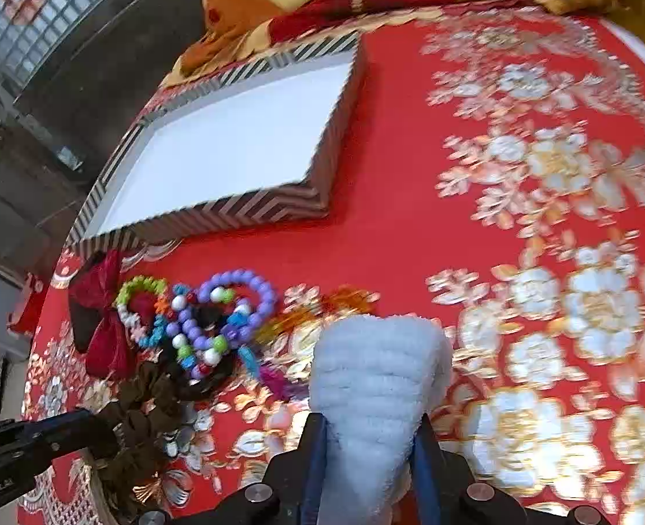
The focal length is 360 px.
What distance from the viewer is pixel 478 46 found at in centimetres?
30.3

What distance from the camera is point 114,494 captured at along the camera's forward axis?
0.512ft

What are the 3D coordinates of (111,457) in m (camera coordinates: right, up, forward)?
(-0.135, -0.110, 0.168)

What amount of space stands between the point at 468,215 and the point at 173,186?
0.936 ft

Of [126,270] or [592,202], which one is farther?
[126,270]

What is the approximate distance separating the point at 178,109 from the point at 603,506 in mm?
569

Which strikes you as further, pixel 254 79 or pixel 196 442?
pixel 254 79

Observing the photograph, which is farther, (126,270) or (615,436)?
(126,270)

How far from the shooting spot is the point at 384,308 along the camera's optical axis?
188mm

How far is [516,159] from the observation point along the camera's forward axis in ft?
0.68

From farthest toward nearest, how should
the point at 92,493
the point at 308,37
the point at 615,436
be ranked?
1. the point at 308,37
2. the point at 92,493
3. the point at 615,436

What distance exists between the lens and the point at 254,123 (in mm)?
344

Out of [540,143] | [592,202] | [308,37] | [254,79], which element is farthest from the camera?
[308,37]

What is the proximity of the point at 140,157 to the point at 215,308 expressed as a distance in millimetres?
346

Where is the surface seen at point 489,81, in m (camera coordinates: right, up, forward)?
(0.139, 0.169, 0.263)

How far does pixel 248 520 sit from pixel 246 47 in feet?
1.95

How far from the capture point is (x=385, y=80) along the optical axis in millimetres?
311

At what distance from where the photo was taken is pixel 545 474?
113 millimetres

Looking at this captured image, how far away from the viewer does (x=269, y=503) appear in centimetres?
6.7

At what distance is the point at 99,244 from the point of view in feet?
1.03

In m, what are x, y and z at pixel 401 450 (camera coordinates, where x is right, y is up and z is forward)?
(0.023, -0.054, 0.092)

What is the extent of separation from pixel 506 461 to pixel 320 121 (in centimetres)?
28.6

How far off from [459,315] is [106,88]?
3.769 ft
